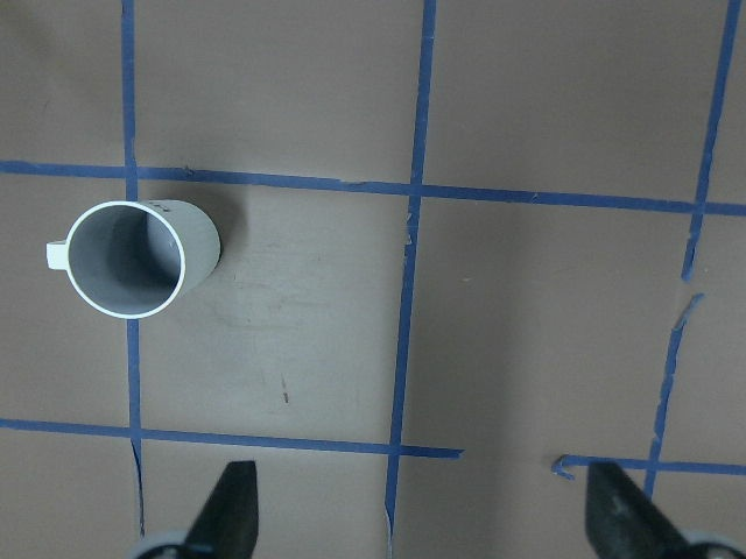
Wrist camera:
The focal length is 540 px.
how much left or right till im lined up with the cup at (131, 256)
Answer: Left by 221 mm
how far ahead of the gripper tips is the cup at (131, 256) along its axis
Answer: 300 mm
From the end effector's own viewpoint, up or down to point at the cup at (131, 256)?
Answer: Up
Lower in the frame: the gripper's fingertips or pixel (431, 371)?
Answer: The gripper's fingertips
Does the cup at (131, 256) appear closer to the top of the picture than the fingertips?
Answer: Yes
